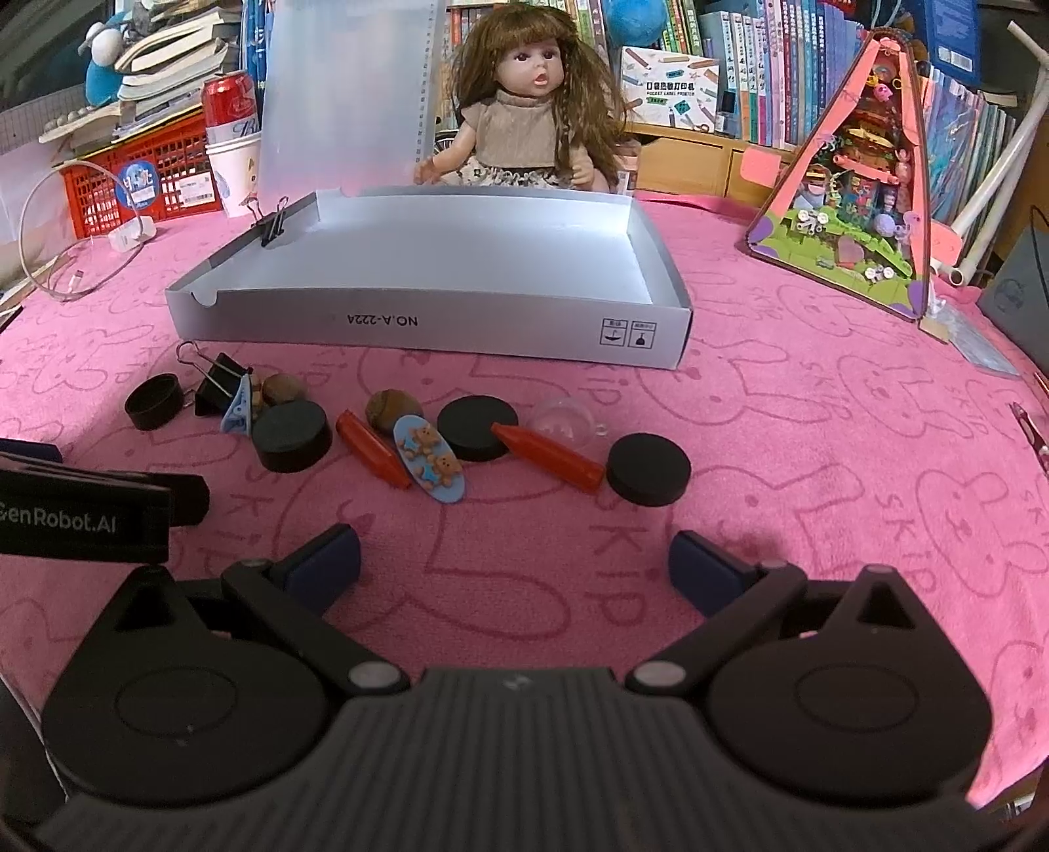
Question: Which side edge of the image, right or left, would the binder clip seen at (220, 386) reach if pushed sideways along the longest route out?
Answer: Right

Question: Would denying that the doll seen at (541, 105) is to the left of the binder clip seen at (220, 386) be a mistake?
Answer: No

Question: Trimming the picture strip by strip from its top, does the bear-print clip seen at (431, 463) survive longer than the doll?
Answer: Yes

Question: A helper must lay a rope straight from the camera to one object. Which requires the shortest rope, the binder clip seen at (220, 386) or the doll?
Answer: The binder clip

